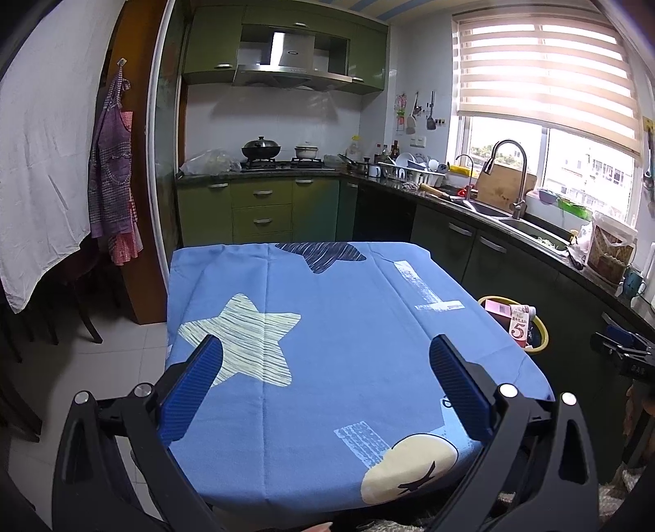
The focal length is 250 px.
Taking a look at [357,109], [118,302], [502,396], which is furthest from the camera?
[357,109]

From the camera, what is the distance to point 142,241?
3.506ft

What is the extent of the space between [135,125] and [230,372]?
4.038 ft

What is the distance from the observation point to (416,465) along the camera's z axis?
194 millimetres

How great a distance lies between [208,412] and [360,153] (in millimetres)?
2584

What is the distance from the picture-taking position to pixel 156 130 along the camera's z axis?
96.0cm

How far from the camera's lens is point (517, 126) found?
1.056 m

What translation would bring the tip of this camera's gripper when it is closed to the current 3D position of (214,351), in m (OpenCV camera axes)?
(-0.050, 0.003, -0.029)

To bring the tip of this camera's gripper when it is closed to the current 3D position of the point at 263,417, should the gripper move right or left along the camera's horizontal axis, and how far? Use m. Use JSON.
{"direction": "left", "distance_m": 0.070}

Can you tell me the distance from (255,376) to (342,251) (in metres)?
0.415

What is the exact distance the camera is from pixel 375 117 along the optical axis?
6.826ft

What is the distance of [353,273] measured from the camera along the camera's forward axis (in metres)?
0.569

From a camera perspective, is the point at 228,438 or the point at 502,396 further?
the point at 228,438

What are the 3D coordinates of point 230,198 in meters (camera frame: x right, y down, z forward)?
(-0.680, -0.500, 1.678)

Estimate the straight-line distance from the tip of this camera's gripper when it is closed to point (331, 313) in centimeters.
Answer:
30.9

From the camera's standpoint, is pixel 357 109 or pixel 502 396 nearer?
pixel 502 396

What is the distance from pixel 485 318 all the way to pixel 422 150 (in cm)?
177.0

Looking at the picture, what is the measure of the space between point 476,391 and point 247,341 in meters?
0.342

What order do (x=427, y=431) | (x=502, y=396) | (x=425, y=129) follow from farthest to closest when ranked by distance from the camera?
(x=425, y=129), (x=427, y=431), (x=502, y=396)

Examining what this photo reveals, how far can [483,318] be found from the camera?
432 millimetres

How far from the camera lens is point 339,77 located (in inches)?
63.61

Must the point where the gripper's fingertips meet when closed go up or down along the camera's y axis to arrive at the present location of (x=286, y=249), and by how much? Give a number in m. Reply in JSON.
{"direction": "up", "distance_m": 0.082}

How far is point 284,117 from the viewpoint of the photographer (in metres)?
2.019

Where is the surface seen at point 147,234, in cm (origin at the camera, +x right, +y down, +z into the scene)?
(-92.2, -17.4, 106.5)

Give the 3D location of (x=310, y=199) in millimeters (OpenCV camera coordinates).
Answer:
(-110, -539, 1940)

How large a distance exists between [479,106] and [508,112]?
0.252 meters

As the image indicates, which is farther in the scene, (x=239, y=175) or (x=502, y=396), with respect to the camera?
(x=239, y=175)
